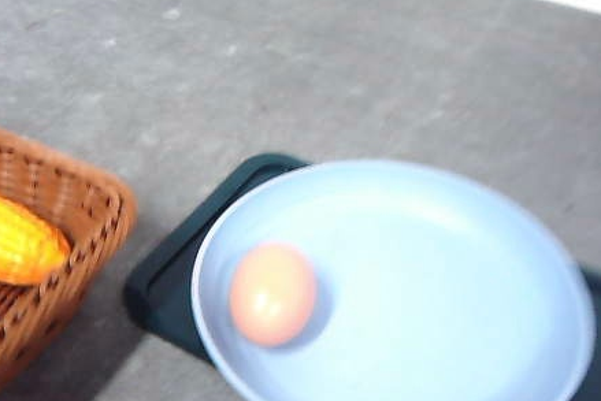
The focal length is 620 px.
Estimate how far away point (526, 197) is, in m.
0.404
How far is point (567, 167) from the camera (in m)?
0.424
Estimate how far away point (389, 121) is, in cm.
45.4
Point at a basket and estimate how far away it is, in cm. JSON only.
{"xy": [0, 325], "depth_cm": 25.5}
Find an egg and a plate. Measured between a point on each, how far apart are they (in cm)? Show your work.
Egg: at (274, 286), depth ≈ 29.3 cm
Plate: at (448, 338), depth ≈ 32.1 cm
Offset across the image ≈ 9.4 cm
Depth offset = 32.1 - 29.3 = 2.8 cm
Total distance = √(offset across the image² + depth offset²) = √(9.4² + 2.8²) = 9.8 cm
